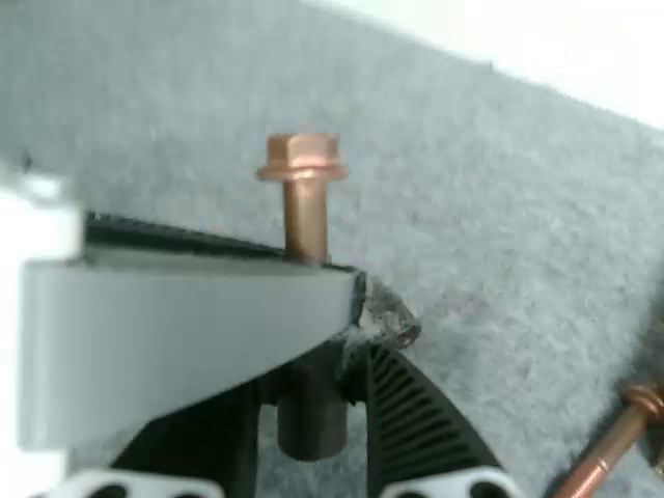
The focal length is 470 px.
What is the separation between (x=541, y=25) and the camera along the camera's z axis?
40.0 cm

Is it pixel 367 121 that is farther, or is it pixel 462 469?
pixel 367 121

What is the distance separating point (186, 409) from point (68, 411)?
0.113 ft

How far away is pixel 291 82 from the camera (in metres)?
0.42

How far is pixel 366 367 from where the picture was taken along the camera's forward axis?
0.361 feet

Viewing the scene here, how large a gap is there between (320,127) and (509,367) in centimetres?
23.2

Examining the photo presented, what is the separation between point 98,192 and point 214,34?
10.03 inches

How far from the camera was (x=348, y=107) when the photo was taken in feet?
1.29

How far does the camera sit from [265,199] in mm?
302

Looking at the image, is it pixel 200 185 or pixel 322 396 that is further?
pixel 200 185

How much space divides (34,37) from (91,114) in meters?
0.16

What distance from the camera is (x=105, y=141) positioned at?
0.33m

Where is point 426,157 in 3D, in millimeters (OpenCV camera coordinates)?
(62, -69, 349)

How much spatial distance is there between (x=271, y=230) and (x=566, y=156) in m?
0.24

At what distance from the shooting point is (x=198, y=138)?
346mm

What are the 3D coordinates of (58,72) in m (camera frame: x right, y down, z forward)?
(-0.243, -0.151, 0.399)

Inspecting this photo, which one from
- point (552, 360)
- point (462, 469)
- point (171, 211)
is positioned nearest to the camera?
point (462, 469)

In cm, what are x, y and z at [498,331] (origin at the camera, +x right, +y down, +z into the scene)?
(7.9, 4.2, 24.0)

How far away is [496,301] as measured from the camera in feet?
0.83

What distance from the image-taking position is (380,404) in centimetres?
9.9

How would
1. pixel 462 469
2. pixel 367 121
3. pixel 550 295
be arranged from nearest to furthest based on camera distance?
1. pixel 462 469
2. pixel 550 295
3. pixel 367 121

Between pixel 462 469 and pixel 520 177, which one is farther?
pixel 520 177

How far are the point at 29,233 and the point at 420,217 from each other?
0.851 ft
